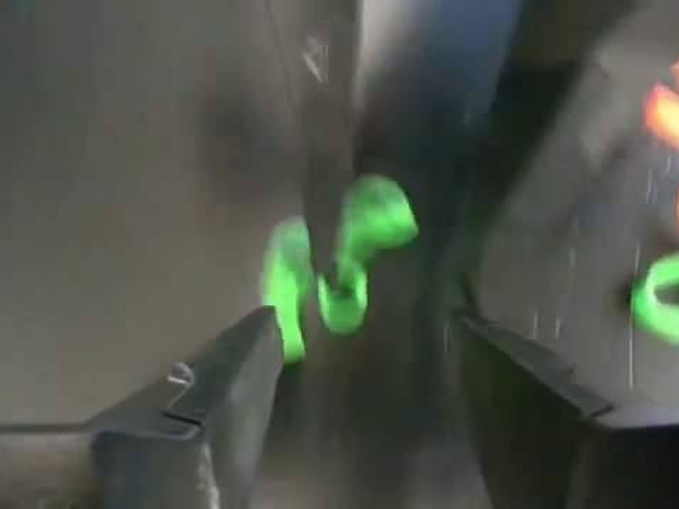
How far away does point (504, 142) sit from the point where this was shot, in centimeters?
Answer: 13.9 centimeters.
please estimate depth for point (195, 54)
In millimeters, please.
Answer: 145 millimeters.
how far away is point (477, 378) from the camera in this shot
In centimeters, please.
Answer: 9.1 centimeters.
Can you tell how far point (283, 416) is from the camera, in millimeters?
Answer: 120 millimeters.
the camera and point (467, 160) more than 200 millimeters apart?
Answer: No.
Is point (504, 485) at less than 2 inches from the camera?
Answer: No.
